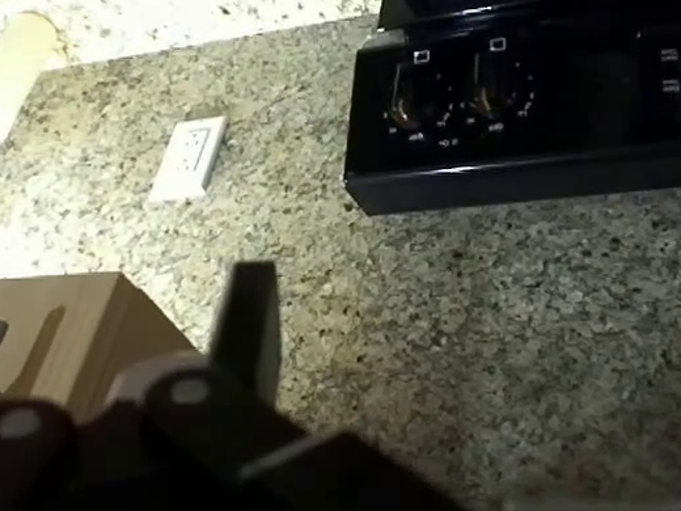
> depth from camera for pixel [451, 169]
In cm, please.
82.3 cm.
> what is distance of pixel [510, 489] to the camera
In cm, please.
That's 71.9 cm.
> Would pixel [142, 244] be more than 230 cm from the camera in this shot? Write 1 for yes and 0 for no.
0
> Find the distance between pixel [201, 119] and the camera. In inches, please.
Estimated at 44.7 in.
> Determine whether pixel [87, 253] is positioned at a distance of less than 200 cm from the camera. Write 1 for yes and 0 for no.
1
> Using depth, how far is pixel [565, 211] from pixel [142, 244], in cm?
About 45.3 cm.
